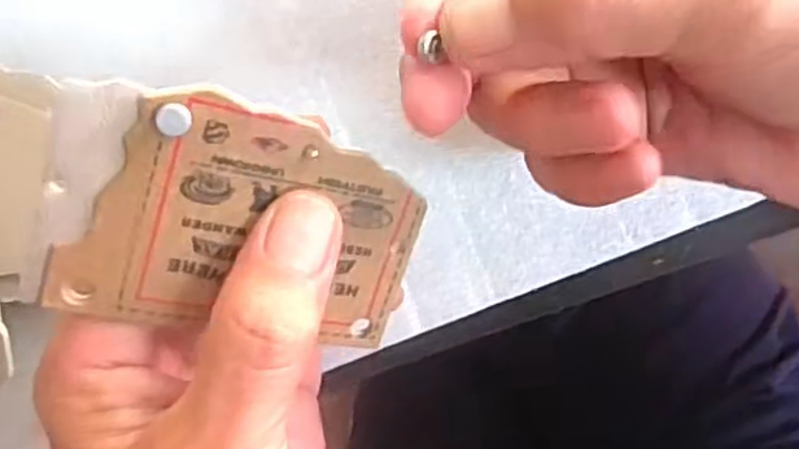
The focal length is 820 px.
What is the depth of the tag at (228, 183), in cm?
18.4
